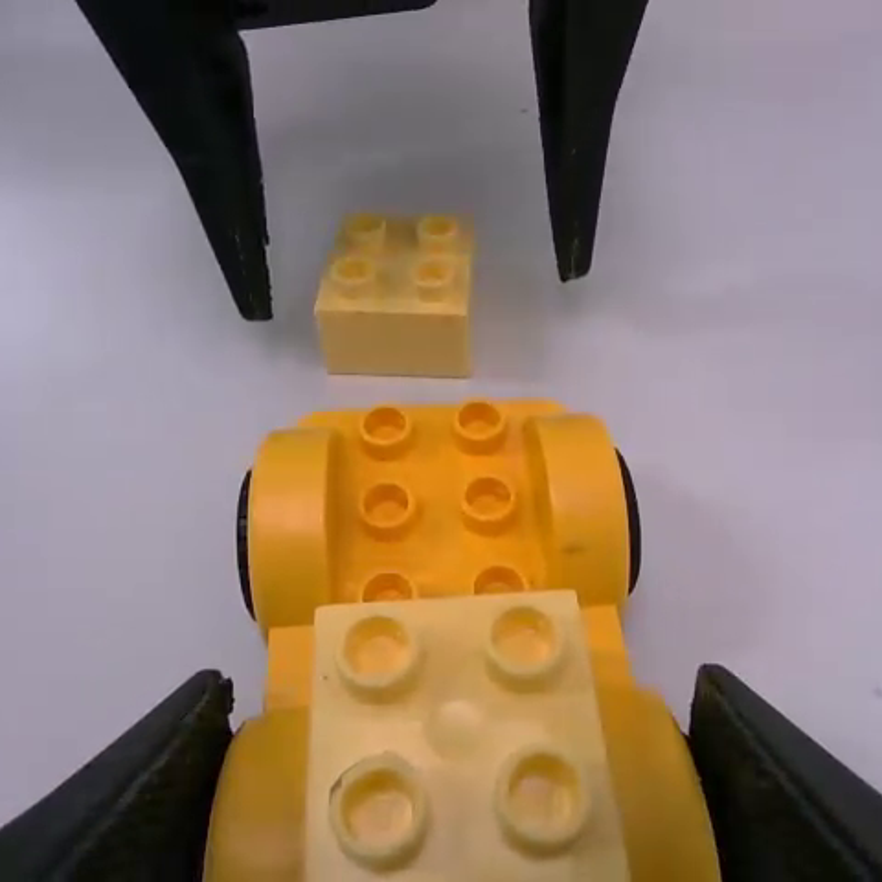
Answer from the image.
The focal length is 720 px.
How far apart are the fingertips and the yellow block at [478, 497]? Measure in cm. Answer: 3.6 cm
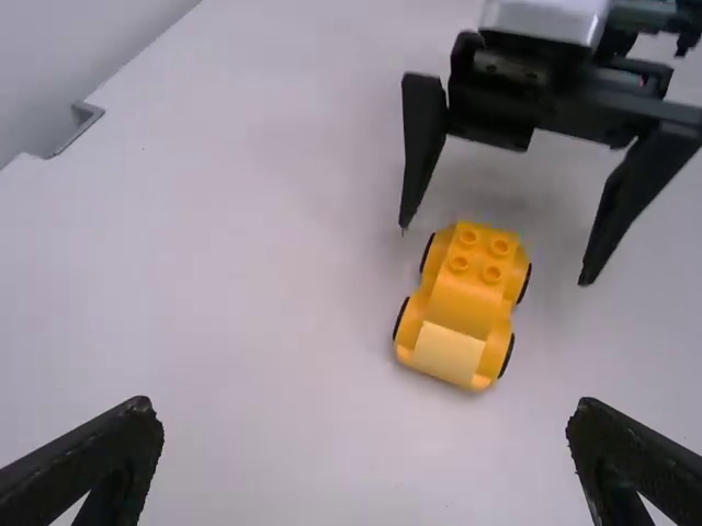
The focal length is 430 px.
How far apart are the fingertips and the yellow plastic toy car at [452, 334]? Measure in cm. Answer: 12.3 cm
